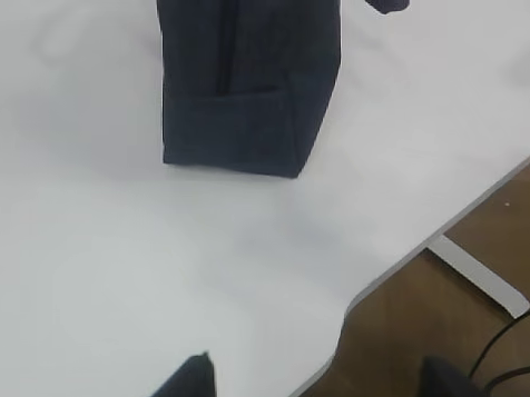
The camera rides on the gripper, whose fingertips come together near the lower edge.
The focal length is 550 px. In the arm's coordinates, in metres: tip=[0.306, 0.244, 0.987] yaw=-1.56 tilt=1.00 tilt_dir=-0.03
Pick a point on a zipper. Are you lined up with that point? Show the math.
Zipper: at (224, 61)
Spot straight below the gripper: below the picture
Offset right in the picture: about -0.057 m
Offset up in the picture: about 0.305 m
Picture right, in the arm's axes = (cos(yaw), sin(yaw)) = (cos(-1.56), sin(-1.56)) = (0.011, -1.000)
Picture up, in the arm's axes = (-sin(yaw), cos(yaw)) = (1.000, 0.011)
Move = offset right * picture right + offset up * picture up = -0.057 * (0.011, -1.000) + 0.305 * (1.000, 0.011) = (0.304, 0.060) m
Target = tip + move = (0.306, 0.244) + (0.304, 0.060) = (0.610, 0.304) m
Distance to move = sqrt(0.304^2 + 0.060^2) = 0.310 m
Lined up (within 0.02 m)? 0.310 >= 0.02, so no
